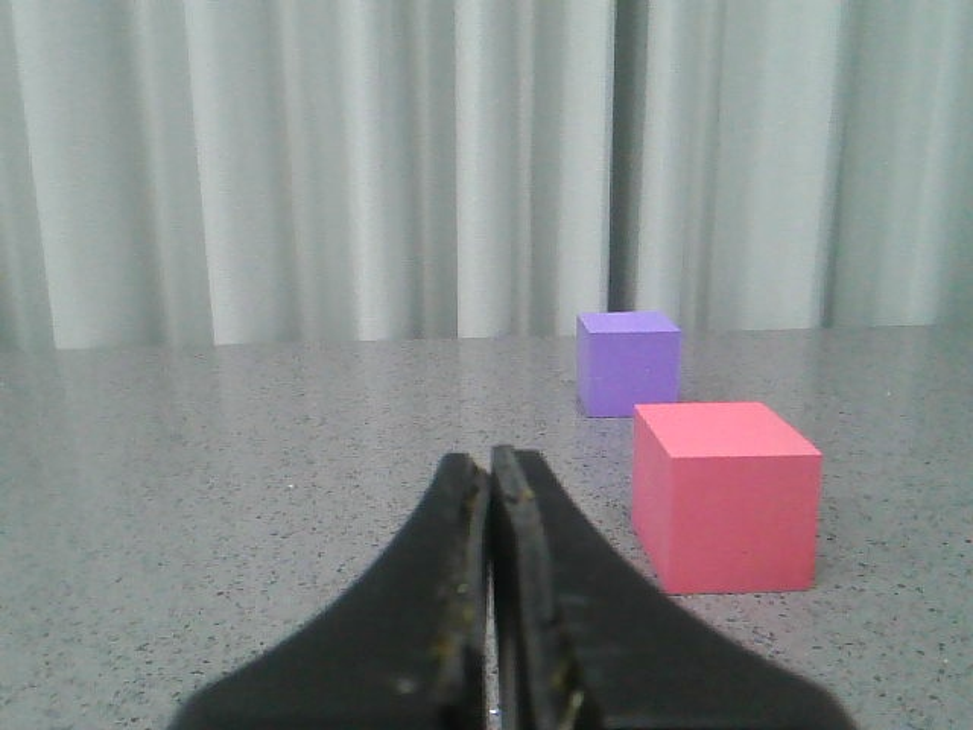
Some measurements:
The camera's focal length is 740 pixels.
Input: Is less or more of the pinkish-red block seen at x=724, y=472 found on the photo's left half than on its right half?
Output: less
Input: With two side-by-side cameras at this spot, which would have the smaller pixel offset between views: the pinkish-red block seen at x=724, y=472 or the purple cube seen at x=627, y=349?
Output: the purple cube
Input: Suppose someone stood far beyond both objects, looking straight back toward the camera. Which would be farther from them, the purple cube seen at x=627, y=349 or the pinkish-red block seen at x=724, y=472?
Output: the pinkish-red block
